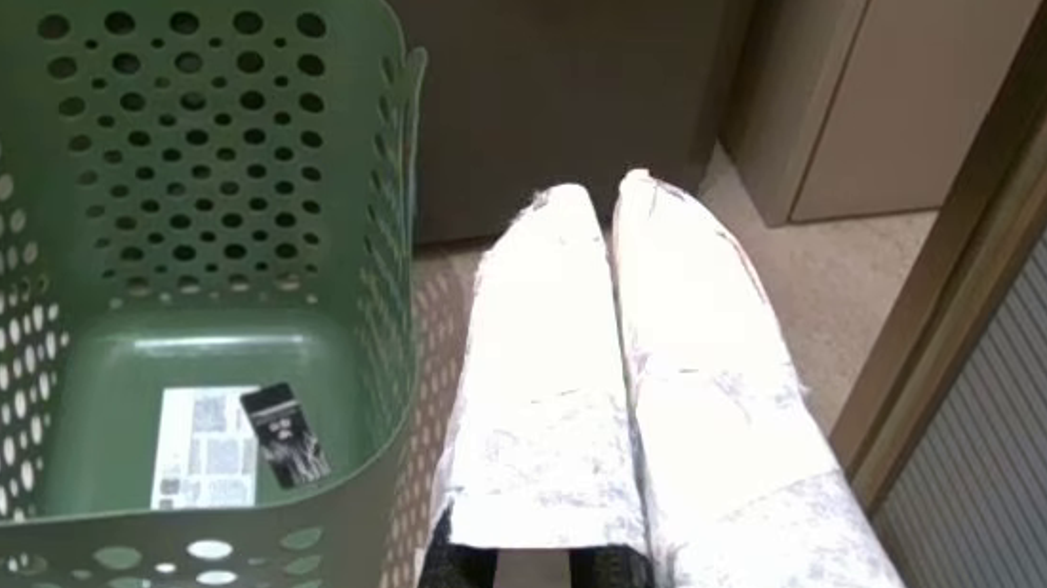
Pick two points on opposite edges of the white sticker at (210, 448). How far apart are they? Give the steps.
Physical size ≈ 6.9 cm
Endpoints: (157, 448), (256, 448)
Size in the image = 256 - 157 = 99 px
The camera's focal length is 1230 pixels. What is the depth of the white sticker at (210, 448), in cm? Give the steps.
Distance = focal length × physical size / size in the image = 1230 × 6.9 / 99 = 85.7 cm
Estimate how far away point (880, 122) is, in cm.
98.1
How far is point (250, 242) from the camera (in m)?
0.894
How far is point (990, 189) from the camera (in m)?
0.479
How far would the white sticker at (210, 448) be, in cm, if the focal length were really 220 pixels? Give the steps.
Distance = focal length × physical size / size in the image = 220 × 6.9 / 99 = 15.3 cm
